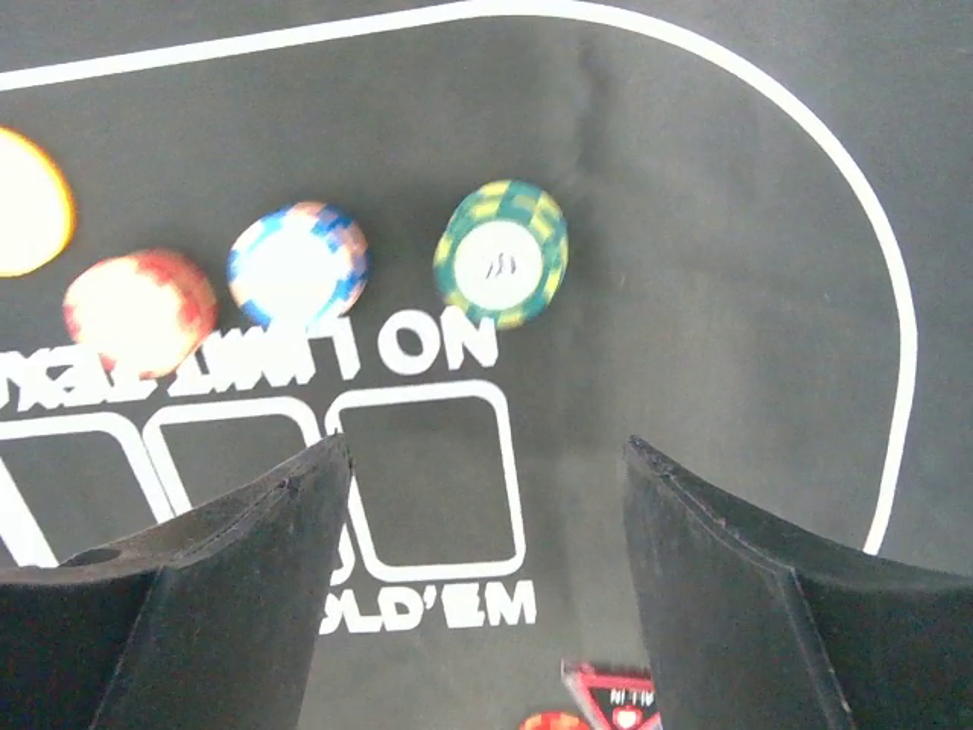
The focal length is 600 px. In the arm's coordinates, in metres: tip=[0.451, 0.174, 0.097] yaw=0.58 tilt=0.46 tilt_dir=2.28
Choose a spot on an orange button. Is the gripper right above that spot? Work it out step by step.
Orange button: at (23, 198)
Spot straight below the gripper: (497, 338)
Gap right in the picture ≈ -0.164 m
Gap up in the picture ≈ 0.050 m
Picture right, in the arm's axes = (cos(yaw), sin(yaw)) = (cos(0.58), sin(0.58)) = (0.836, 0.548)
Picture up, in the arm's axes = (-sin(yaw), cos(yaw)) = (-0.548, 0.836)
Move = gap right × picture right + gap up × picture up = -0.164 × (0.836, 0.548) + 0.050 × (-0.548, 0.836) = (-0.165, -0.048) m
New position = tip + move = (0.451, 0.174) + (-0.165, -0.048) = (0.286, 0.126) m
Distance to move = √((-0.165)² + (-0.048)²) = 0.172 m
Lined up (within 0.02 m)? 0.172 ≥ 0.02, so no
